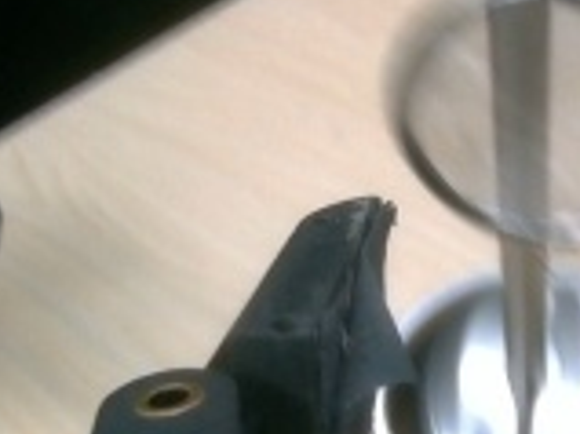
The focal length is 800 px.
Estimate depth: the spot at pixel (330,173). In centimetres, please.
49.6 cm.
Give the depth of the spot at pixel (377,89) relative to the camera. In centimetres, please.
54.4 cm.
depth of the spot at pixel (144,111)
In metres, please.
0.579 m.
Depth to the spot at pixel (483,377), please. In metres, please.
0.363 m.
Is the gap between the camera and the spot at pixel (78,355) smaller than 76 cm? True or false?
True.
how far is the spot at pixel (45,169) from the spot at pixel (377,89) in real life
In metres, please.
0.219 m.
